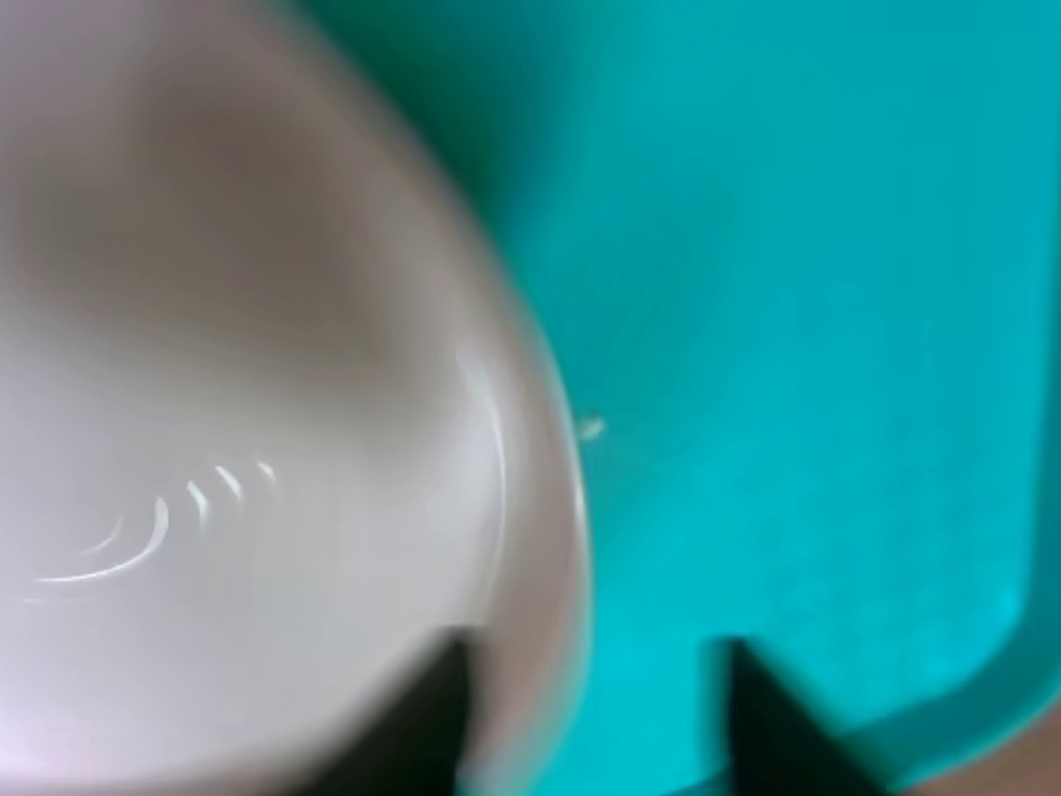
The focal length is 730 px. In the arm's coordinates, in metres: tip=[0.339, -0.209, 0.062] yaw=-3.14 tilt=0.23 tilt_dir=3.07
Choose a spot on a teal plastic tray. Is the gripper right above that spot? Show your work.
Teal plastic tray: at (826, 200)
Going straight down, the gripper lands at: (528, 433)
Error right in the image: about 0.059 m
Error up in the image: about 0.046 m
Image right, in the arm's axes = (cos(yaw), sin(yaw)) = (cos(-3.14), sin(-3.14)) = (-1.000, -0.002)
Image up, in the arm's axes = (-sin(yaw), cos(yaw)) = (0.002, -1.000)
Move = error right * image right + error up * image up = 0.059 * (-1.000, -0.002) + 0.046 * (0.002, -1.000) = (-0.059, -0.046) m
Goal = tip + move = (0.339, -0.209) + (-0.059, -0.046) = (0.280, -0.255) m
Distance to move = sqrt((-0.059)^2 + (-0.046)^2) = 0.075 m
Lined up (within 0.02 m)? 0.075 >= 0.02, so no
